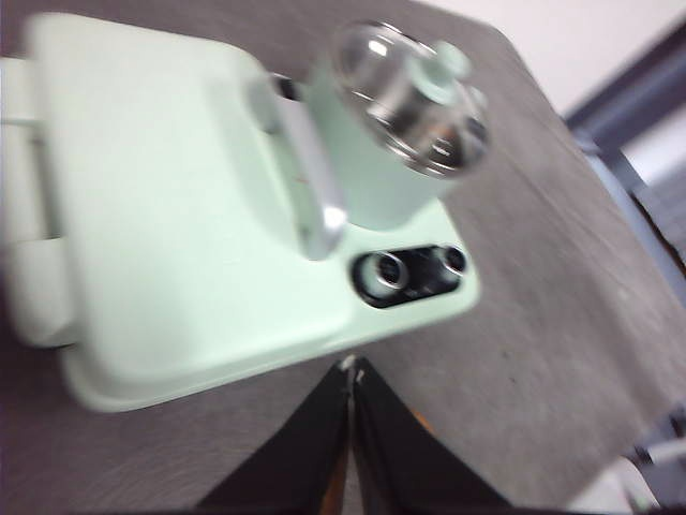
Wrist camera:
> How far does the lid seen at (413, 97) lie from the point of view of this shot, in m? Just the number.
0.380
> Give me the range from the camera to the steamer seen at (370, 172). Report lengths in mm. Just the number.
369
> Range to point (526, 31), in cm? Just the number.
106.1
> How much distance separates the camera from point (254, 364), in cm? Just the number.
29.2
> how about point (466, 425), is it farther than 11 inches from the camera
yes
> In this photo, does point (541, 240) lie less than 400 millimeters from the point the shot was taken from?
no
